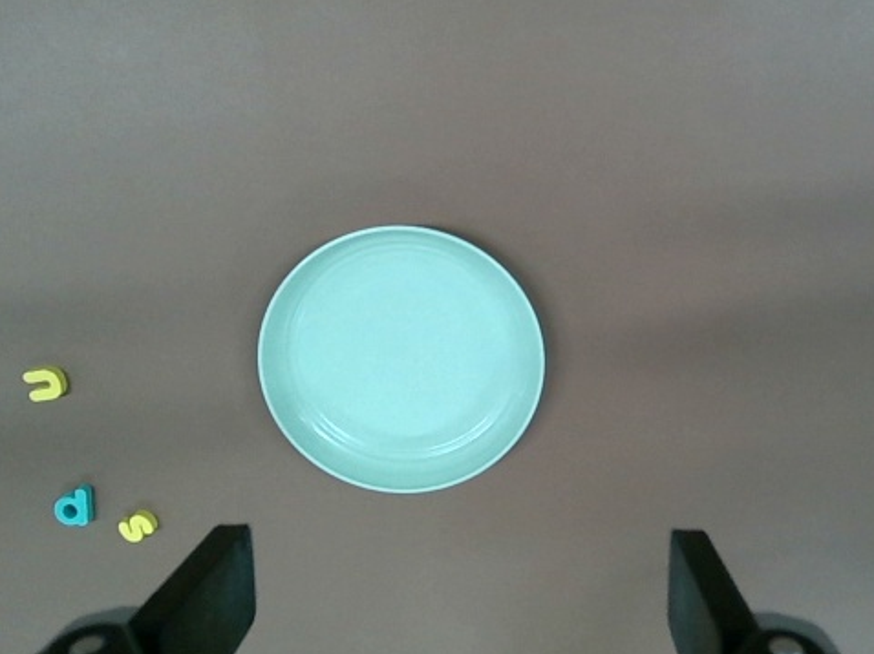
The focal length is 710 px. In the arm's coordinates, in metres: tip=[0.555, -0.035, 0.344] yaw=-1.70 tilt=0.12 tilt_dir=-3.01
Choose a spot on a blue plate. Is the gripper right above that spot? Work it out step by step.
Blue plate: pixel (403, 340)
Where the gripper would land: (478, 264)
Gap right in the image ≈ -0.055 m
Gap up in the image ≈ -0.058 m
Image right, in the arm's axes = (cos(yaw), sin(yaw)) = (cos(-1.70), sin(-1.70)) = (-0.129, -0.992)
Image up, in the arm's axes = (-sin(yaw), cos(yaw)) = (0.992, -0.129)
Move = gap right · image right + gap up · image up = -0.055 · (-0.129, -0.992) + (-0.058) · (0.992, -0.129) = (-0.050, 0.062) m
Goal = tip + move = (0.555, -0.035) + (-0.050, 0.062) = (0.505, 0.027) m
Distance to move = √((-0.050)² + 0.062²) = 0.080 m
Lined up (within 0.02 m)? 0.080 ≥ 0.02, so no
